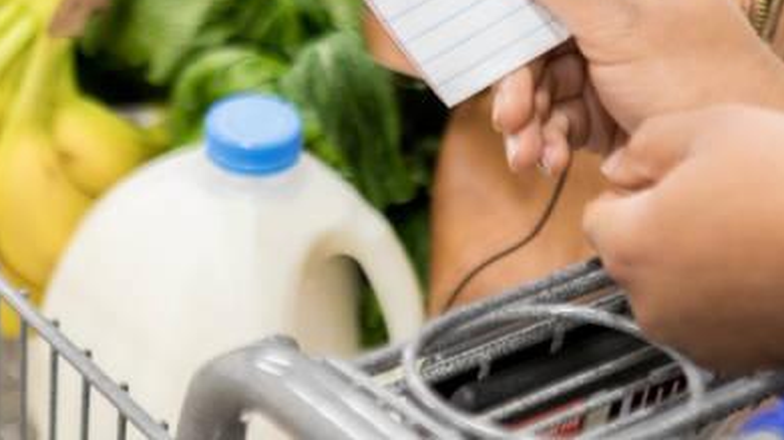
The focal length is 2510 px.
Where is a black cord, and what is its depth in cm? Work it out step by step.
Pixel: (513, 246)
Endpoints: (441, 312), (569, 169)
Size in pixels = √((569 − 441)² + (312 − 169)²) = 192 px
Real size ≈ 9.5 cm
Depth = focal length × real size / size in pixels = 2510 × 9.5 / 192 = 124.2 cm
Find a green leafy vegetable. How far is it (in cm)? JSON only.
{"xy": [232, 17], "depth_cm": 137.3}
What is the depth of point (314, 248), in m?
1.220
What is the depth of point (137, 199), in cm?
124.4
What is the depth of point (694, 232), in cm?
98.4
